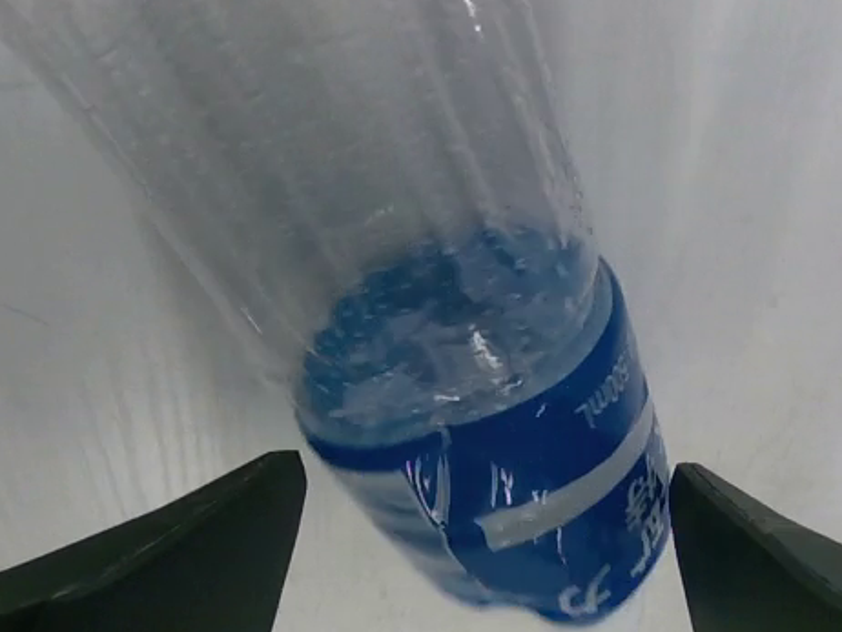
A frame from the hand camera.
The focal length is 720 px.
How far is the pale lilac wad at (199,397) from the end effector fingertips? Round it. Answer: Not in the image.
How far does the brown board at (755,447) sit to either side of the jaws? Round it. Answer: Not in this picture.
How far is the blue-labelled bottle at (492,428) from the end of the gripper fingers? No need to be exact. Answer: 31mm.
